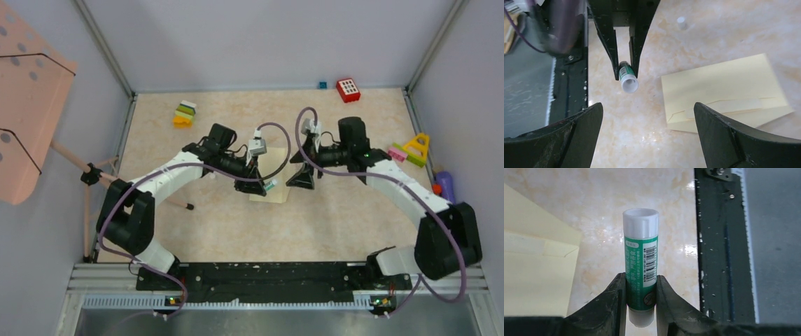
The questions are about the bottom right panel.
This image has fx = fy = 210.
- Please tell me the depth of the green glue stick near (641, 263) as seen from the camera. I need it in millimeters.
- approx. 119 mm
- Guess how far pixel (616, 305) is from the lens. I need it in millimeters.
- approx. 92 mm
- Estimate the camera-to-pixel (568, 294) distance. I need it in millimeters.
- approx. 245 mm
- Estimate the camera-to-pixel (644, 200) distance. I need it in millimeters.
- approx. 328 mm
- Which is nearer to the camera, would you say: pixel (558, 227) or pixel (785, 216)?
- pixel (558, 227)
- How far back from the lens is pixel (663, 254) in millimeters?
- approx. 326 mm
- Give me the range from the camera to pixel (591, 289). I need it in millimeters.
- approx. 261 mm
